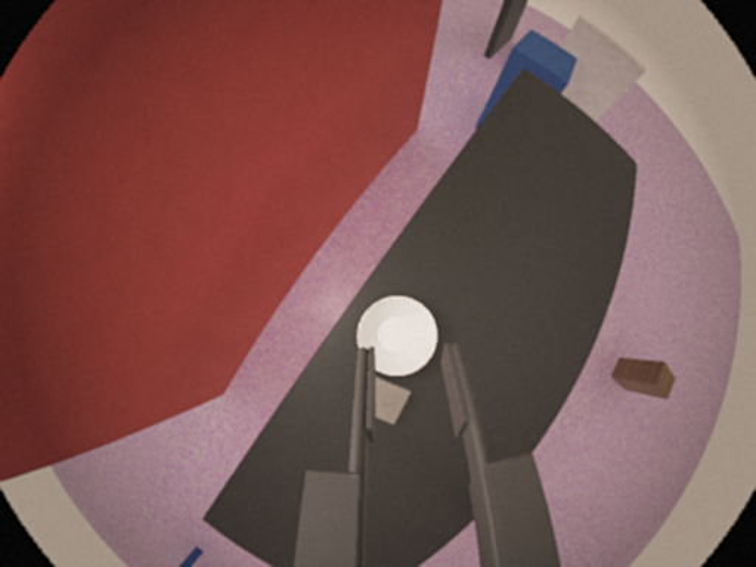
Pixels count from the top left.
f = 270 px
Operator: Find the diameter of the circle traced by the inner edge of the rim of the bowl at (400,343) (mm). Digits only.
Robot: 134
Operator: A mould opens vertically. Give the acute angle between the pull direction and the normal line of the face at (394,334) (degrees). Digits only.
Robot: 0
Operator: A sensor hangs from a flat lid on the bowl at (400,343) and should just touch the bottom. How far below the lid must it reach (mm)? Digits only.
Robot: 47
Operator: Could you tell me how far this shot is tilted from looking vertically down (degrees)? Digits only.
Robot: 8
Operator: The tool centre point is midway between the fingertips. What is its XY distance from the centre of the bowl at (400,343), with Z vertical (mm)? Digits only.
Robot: 24
